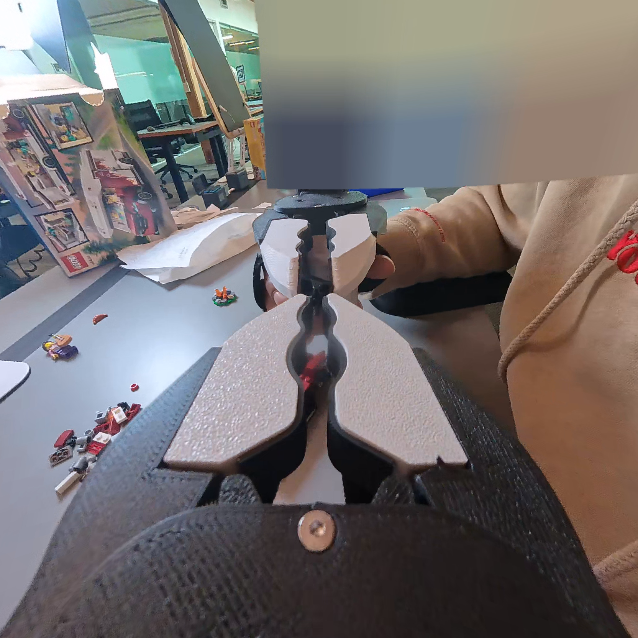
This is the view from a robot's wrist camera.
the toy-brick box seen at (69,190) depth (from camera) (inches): 20.4
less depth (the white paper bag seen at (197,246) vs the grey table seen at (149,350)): grey table
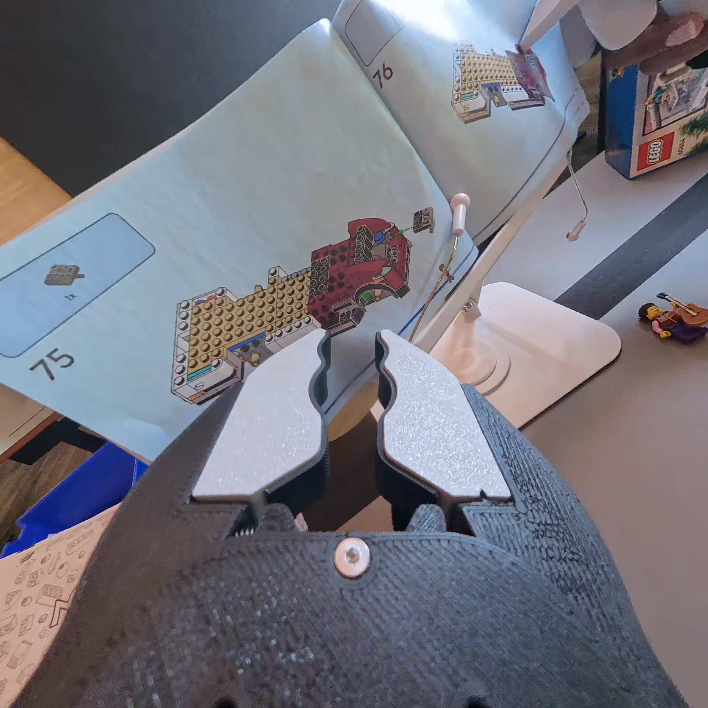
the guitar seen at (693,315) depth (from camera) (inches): 8.9
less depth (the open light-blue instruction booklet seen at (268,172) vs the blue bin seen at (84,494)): open light-blue instruction booklet
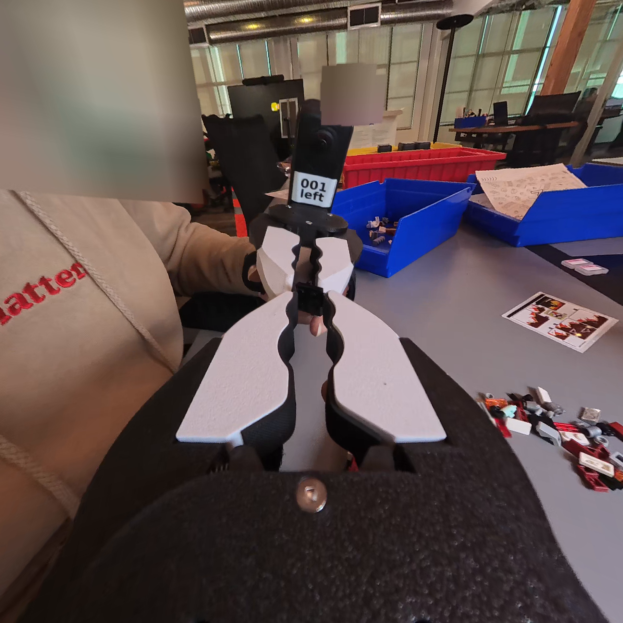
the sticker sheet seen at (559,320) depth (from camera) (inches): 12.7
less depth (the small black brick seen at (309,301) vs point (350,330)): point (350,330)
